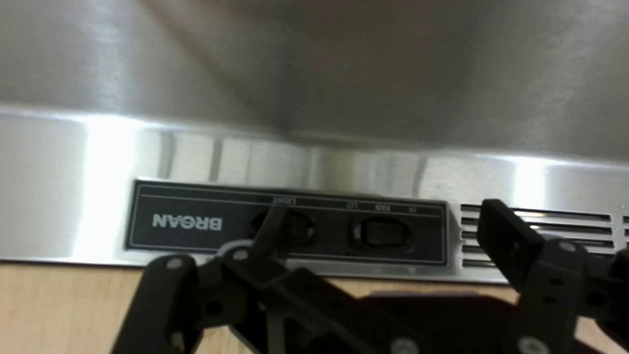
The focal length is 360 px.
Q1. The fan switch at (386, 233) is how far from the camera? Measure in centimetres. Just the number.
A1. 16.3

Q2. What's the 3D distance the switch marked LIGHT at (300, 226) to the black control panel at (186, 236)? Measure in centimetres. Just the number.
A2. 5.0

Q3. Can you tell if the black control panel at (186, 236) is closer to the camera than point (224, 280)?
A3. Nope

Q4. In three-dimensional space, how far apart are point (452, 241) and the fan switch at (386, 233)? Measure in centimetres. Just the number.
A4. 3.4

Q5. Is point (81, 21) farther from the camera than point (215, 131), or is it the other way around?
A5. point (215, 131)

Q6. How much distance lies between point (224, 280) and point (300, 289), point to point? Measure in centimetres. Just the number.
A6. 3.4

